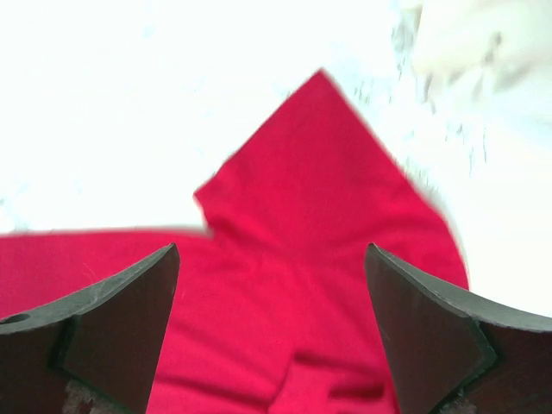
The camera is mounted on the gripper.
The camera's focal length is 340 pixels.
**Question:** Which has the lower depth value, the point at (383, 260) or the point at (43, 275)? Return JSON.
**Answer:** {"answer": "point at (383, 260)"}

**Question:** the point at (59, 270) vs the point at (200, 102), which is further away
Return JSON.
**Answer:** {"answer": "point at (59, 270)"}

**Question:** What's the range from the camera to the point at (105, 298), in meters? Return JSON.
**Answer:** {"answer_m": 0.089}

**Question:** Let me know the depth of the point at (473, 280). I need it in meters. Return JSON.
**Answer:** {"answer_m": 0.280}

